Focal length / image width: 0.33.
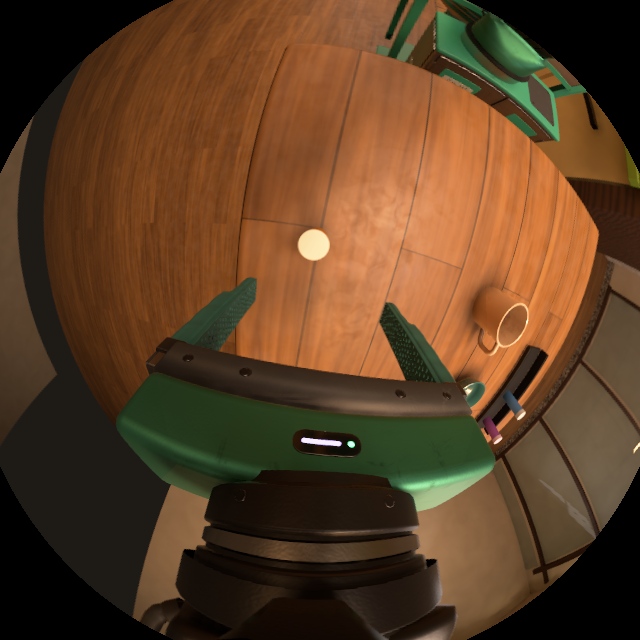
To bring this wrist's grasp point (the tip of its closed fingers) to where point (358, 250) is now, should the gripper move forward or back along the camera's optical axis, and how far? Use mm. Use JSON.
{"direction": "forward", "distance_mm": 106}

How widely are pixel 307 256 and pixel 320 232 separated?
3.0cm

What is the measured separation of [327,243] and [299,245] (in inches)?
1.19

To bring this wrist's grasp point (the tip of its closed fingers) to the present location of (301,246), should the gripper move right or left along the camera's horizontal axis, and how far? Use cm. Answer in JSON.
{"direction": "left", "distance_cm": 2.0}

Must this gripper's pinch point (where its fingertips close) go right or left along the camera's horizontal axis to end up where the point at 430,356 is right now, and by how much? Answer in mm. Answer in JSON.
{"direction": "right", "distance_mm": 72}

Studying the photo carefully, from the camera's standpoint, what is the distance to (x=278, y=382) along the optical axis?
70mm

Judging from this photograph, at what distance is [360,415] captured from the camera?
63mm

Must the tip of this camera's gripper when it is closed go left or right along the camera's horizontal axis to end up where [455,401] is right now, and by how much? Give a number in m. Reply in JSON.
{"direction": "right", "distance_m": 0.057}

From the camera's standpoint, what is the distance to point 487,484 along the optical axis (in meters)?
2.036

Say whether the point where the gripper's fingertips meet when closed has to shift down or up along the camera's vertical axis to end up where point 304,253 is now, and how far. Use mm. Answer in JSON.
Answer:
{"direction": "up", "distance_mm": 53}

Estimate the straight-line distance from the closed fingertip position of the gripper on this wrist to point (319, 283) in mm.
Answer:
138

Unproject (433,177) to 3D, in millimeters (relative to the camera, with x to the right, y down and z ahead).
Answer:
(180, -226, 250)

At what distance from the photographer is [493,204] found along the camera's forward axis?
0.834 feet

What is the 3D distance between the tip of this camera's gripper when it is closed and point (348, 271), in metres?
0.142

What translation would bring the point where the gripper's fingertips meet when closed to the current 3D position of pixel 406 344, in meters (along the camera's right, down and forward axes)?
(0.063, 0.037, -0.062)

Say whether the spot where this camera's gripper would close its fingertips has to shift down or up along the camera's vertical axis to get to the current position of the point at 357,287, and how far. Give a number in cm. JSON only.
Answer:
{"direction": "up", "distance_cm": 3.4}

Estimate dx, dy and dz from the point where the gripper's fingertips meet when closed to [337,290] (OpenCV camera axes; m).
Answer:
(0.028, -0.029, 0.137)

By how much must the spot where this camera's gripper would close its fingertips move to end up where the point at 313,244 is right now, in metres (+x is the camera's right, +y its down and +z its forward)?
(-0.007, -0.062, 0.010)

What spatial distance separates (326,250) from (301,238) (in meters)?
0.030

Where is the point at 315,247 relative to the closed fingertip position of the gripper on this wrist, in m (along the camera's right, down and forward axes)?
(-0.005, -0.059, 0.011)
